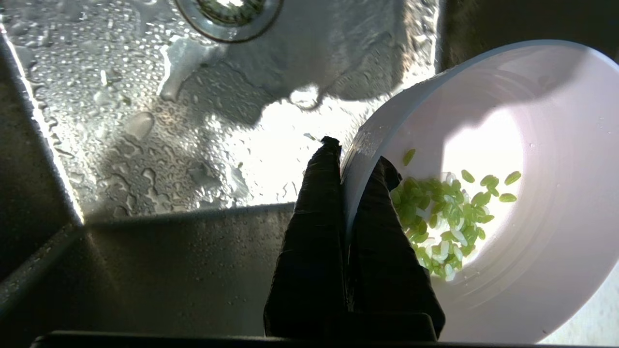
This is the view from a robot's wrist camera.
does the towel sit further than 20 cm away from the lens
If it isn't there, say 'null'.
null
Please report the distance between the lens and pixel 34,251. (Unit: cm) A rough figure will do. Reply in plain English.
The camera sees pixel 34,251 at a depth of 36 cm.
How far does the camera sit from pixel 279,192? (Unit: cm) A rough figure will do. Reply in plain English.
In camera coordinates, pixel 279,192 has a depth of 41 cm.
